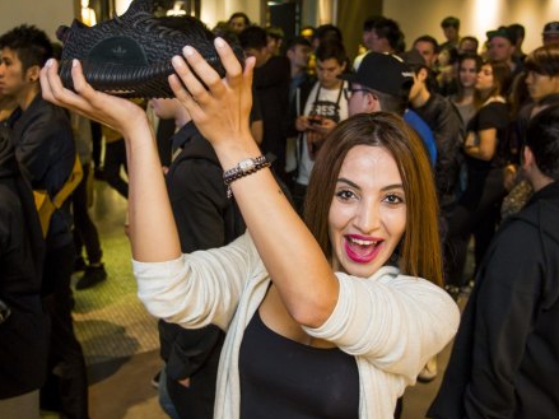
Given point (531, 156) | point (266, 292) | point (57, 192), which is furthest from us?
point (57, 192)

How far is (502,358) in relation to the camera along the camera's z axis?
1977 millimetres

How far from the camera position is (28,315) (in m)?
2.23

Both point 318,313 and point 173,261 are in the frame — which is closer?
point 318,313

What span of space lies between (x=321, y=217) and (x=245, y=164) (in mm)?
441

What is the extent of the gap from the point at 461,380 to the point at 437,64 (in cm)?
565

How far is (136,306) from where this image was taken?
4.20 m

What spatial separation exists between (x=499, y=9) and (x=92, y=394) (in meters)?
9.74

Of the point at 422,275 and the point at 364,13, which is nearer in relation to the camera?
the point at 422,275

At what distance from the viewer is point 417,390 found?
131 inches

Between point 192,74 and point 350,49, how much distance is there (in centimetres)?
947

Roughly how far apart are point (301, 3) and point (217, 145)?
32.3 ft

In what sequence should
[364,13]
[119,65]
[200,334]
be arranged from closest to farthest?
[119,65] < [200,334] < [364,13]

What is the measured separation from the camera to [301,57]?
19.4ft

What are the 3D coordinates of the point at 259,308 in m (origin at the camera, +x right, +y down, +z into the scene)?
(-0.04, 0.21, 1.33)

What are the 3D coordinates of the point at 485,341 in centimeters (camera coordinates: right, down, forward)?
(65, 42, 201)

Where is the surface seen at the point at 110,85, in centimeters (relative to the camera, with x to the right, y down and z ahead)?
(-25, -18, 96)

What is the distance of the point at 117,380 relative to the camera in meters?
3.39

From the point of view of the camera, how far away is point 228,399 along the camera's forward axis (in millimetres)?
1292

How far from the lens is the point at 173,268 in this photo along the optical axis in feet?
3.66

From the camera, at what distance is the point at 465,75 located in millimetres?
4316

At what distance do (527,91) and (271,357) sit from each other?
366cm

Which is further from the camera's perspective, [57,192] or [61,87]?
[57,192]
